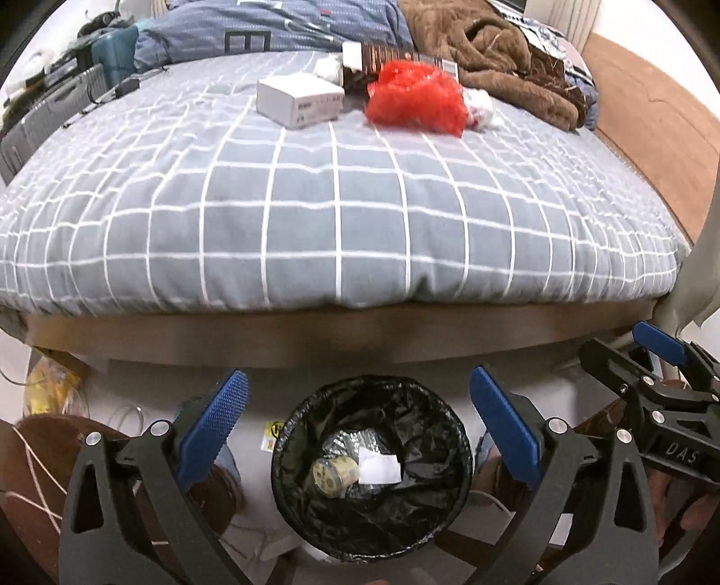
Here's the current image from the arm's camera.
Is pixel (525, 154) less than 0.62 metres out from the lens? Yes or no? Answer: yes
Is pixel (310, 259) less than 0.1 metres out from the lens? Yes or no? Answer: no
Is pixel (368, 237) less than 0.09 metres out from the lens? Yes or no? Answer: no
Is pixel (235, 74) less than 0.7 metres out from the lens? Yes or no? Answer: yes
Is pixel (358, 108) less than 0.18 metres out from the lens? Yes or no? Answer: no
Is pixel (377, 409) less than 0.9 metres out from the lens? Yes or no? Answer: yes
